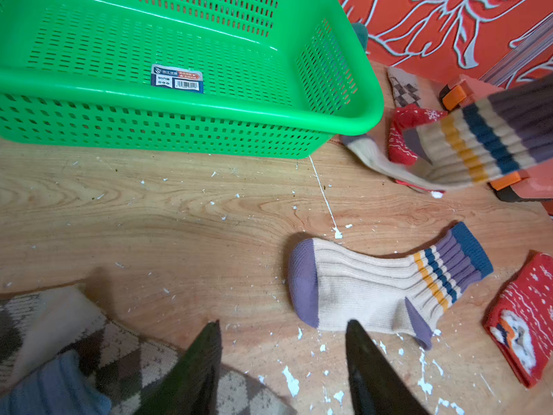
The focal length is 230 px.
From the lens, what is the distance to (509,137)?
0.194m

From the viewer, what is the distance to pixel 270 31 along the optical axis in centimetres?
33.9

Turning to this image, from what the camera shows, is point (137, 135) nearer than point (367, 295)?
Yes

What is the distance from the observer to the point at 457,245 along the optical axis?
31.4cm

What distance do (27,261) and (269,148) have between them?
0.202m

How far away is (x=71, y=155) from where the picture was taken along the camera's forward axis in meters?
0.199

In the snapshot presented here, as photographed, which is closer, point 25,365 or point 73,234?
point 25,365

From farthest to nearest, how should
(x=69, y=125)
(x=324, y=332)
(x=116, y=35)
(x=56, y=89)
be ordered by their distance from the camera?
(x=116, y=35)
(x=324, y=332)
(x=69, y=125)
(x=56, y=89)

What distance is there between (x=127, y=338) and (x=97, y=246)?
67 mm

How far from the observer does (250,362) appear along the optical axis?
0.183 meters

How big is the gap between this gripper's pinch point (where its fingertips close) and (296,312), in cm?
10.8

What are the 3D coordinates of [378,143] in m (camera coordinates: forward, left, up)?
(0.359, -0.160, 0.095)

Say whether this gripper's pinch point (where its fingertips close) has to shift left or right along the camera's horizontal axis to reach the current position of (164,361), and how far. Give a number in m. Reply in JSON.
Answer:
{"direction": "left", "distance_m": 0.079}

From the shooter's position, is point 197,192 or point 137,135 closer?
point 137,135

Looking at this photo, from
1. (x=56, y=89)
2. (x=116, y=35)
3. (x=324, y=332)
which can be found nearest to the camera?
(x=56, y=89)

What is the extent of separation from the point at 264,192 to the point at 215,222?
0.062 metres

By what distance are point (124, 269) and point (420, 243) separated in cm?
32.6

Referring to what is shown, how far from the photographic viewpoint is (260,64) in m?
0.329

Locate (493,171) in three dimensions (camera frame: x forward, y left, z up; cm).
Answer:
(20.9, -19.9, 3.1)

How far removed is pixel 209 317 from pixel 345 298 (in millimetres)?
121

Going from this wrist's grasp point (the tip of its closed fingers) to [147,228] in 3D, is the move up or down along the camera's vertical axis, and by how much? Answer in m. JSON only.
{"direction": "up", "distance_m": 0.032}

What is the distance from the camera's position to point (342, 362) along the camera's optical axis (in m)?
0.208

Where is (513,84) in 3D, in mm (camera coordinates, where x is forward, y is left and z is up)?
(565, -596, 290)

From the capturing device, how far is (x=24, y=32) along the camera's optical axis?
22.2cm

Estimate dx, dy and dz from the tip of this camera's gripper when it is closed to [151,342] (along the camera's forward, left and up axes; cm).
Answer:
(6.8, 8.8, -4.0)

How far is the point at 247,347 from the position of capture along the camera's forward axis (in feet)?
0.611

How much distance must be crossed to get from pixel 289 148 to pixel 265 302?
0.144m
